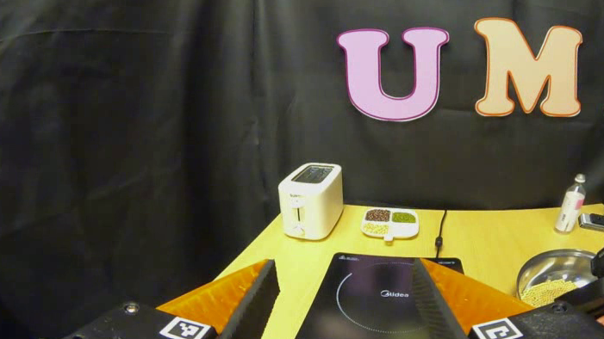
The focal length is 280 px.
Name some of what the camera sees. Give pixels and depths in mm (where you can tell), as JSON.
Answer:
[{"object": "white toaster", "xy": [310, 200], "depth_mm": 641}, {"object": "cooktop", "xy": [364, 318], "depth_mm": 372}, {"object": "pot", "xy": [553, 275]}, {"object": "small divided dish", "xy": [389, 221], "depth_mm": 732}]

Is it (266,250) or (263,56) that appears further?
(263,56)

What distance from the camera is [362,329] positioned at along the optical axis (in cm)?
35.2

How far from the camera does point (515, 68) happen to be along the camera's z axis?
1.734 ft

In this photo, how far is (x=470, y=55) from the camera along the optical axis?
58.3 cm

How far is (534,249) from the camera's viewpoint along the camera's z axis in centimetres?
48.4

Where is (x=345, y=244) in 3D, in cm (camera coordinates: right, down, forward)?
(10.2, 21.6, 66.1)

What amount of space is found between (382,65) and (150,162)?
676 millimetres

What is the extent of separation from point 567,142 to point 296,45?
3.020 feet

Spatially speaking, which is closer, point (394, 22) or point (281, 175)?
point (394, 22)

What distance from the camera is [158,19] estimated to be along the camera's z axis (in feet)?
1.676

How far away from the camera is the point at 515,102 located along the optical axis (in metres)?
0.570

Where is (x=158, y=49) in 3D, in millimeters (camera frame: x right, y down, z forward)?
(-362, -309, 541)

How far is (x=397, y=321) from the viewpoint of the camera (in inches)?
13.79

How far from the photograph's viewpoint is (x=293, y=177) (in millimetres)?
734

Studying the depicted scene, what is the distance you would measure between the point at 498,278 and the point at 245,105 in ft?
2.991

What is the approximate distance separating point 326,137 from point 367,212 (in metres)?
0.290

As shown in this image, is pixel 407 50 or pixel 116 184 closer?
pixel 116 184
